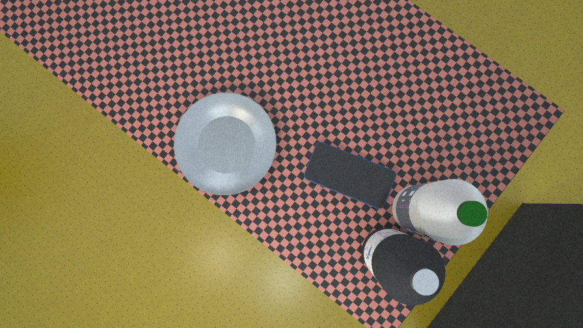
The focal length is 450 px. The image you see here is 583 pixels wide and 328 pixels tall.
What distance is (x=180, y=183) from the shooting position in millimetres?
1613

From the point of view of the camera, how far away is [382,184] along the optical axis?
829 mm

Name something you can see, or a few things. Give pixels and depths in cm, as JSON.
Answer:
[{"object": "phone", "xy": [350, 175], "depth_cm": 83.4}, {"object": "bottle", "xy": [442, 211], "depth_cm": 56.4}, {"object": "plate", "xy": [224, 144], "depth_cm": 85.8}]

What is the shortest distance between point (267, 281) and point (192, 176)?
827mm

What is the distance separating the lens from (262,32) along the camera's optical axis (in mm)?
875

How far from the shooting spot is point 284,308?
5.101 ft

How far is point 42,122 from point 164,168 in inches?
19.46

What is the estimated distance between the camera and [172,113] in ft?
2.86

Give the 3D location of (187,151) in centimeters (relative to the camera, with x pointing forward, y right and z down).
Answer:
(85.2, -19.7, -2.3)

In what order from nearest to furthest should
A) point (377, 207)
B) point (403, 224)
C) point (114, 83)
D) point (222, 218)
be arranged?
1. point (403, 224)
2. point (377, 207)
3. point (114, 83)
4. point (222, 218)

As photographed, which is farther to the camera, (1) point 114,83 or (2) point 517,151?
(1) point 114,83

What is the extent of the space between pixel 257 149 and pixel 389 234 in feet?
0.98

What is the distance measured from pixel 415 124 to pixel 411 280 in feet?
1.29

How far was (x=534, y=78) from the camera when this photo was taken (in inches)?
61.67

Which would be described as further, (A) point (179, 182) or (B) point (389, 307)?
(A) point (179, 182)

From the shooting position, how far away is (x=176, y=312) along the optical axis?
1.58 metres

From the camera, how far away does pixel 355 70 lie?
0.86 m

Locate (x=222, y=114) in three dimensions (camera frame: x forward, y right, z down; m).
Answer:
(0.861, -0.133, -0.095)
